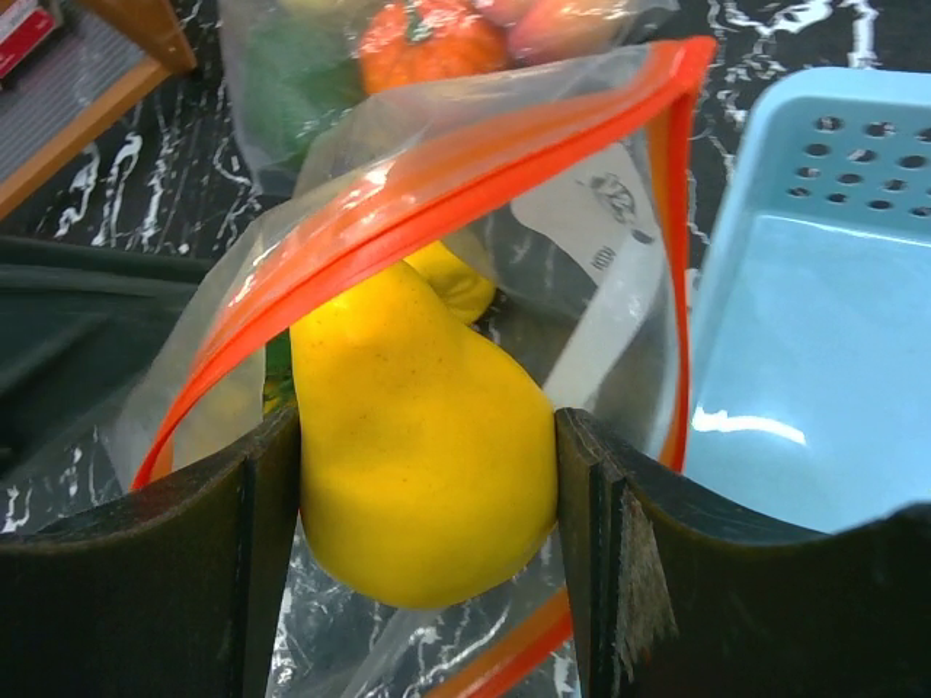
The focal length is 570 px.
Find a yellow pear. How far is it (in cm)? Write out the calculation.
Location: (428, 458)
Edges: (416, 274), (435, 607)
Apparent size = √((435 − 416)² + (607 − 274)²) = 334 px
True size ≈ 7.1 cm
Distance = focal length × true size / apparent size = 570 × 7.1 / 334 = 12.1 cm
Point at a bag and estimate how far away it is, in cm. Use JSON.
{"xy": [544, 170], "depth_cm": 10.2}
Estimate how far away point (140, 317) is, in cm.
16.9
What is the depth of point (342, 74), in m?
0.281
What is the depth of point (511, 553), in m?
0.124
